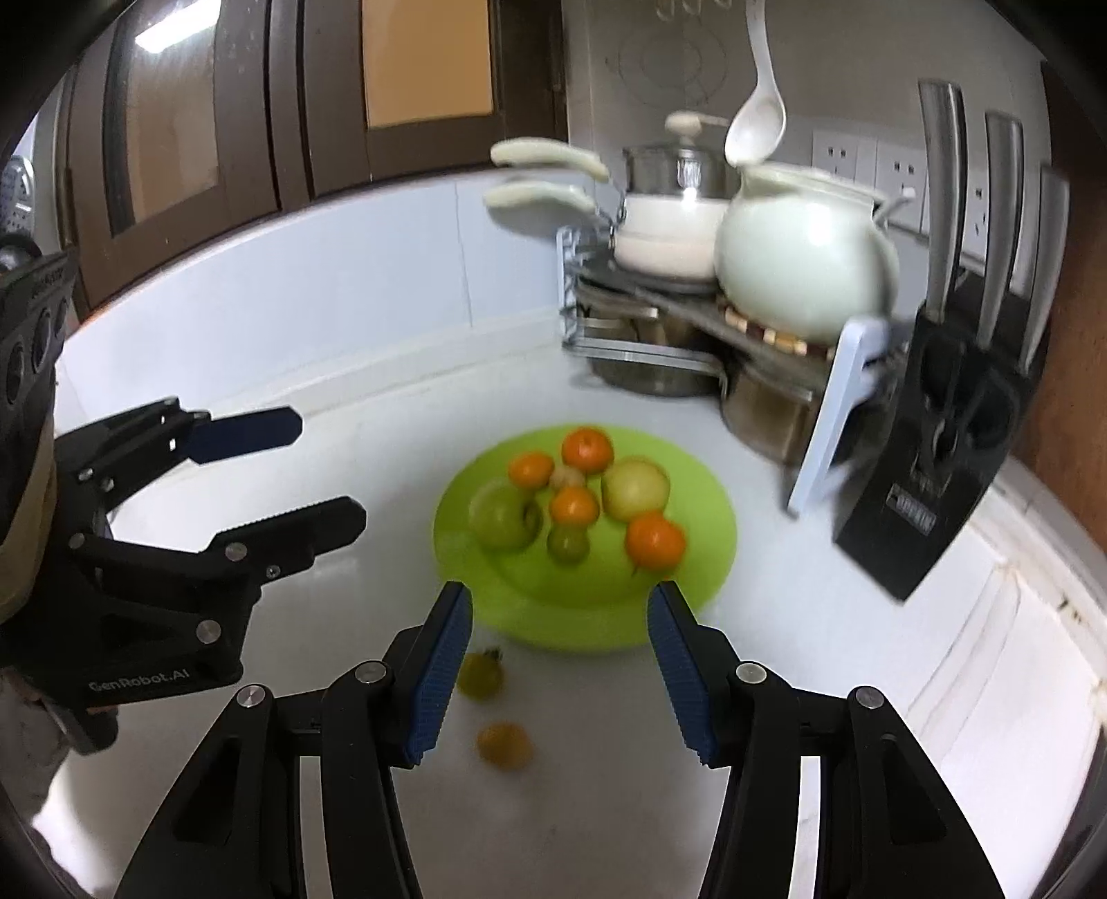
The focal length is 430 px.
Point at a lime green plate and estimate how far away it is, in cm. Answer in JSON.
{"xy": [589, 606], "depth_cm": 25.8}
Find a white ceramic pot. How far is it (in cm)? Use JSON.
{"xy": [804, 260], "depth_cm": 22.1}
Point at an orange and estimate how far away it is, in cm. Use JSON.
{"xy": [655, 544], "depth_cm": 25.9}
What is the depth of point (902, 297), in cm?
24.0
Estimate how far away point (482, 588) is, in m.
0.263
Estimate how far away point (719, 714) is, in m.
0.067
